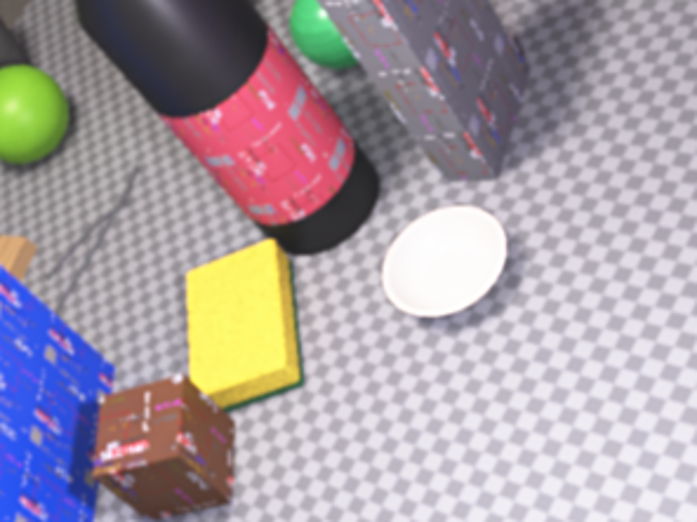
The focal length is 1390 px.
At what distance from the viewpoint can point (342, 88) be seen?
102.5cm

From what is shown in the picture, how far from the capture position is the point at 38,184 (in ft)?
3.71

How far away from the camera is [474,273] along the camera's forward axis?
2.863 feet

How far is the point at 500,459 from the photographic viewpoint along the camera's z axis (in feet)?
2.62

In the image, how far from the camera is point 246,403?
2.936ft

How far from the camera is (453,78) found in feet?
2.82

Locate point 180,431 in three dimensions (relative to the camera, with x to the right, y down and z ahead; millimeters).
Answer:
(-98, 101, 824)

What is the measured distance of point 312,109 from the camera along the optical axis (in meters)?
0.88

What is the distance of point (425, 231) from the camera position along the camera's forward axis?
894mm

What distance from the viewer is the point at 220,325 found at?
0.91 meters
